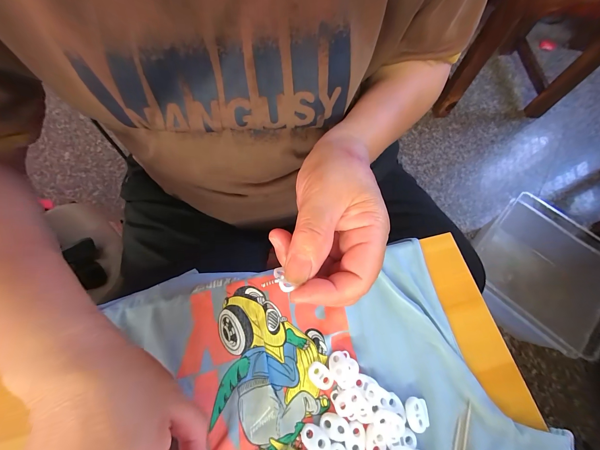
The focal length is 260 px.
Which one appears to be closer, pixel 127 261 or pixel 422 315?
pixel 422 315

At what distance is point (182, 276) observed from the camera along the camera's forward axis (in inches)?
10.43

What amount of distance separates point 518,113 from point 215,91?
1.413 meters

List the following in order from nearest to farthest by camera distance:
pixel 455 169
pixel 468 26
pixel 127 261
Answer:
pixel 468 26
pixel 127 261
pixel 455 169

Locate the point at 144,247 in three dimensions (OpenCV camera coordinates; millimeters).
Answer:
(-176, 25, 290)

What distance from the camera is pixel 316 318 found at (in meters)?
0.225

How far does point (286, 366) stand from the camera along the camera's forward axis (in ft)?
0.696

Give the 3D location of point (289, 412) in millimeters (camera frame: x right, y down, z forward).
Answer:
(-8, 147, 200)

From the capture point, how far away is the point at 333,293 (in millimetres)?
140

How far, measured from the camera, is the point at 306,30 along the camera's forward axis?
6.98 inches

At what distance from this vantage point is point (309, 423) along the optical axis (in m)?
0.197

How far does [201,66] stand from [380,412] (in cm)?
29.1

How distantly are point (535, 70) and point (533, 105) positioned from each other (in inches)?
6.34

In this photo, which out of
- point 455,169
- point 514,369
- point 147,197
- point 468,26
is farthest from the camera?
point 455,169

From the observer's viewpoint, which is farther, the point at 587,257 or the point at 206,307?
the point at 587,257

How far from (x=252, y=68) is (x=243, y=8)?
0.114 ft

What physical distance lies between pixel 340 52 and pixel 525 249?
3.095 feet

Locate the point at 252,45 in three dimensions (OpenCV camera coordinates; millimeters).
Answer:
(-34, -129, 184)

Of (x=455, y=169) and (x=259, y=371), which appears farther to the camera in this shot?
(x=455, y=169)

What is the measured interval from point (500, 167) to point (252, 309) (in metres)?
1.148

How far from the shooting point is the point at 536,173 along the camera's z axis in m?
0.970

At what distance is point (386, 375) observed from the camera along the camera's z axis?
209 mm

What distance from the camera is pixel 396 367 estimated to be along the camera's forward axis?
0.212 m
